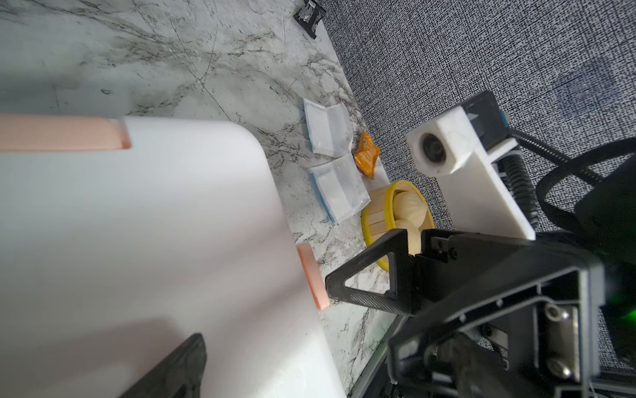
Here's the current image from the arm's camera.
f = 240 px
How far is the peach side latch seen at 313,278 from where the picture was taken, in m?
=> Roughly 0.163 meters.
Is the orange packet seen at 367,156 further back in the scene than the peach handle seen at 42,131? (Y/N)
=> Y
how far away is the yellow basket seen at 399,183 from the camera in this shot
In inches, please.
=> Estimated at 18.1 inches.
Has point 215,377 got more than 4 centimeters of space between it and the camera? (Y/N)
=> Y
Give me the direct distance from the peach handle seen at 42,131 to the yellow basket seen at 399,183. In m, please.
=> The distance is about 0.448 meters.
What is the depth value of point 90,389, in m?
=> 0.089 meters.
